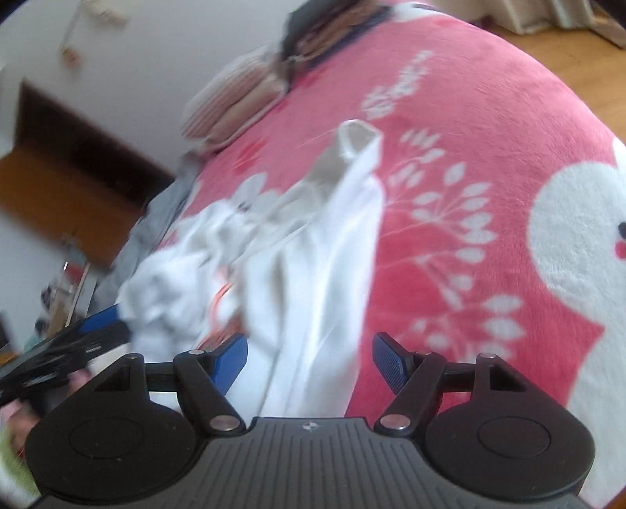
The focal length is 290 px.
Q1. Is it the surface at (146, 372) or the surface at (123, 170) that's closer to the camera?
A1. the surface at (146, 372)

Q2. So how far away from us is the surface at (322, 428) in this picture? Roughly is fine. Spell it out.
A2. six centimetres

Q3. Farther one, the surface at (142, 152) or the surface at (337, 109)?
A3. the surface at (142, 152)

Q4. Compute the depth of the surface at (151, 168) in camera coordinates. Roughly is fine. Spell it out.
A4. one hundred ninety-four centimetres

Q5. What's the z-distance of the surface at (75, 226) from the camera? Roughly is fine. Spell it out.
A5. one hundred seventy-nine centimetres

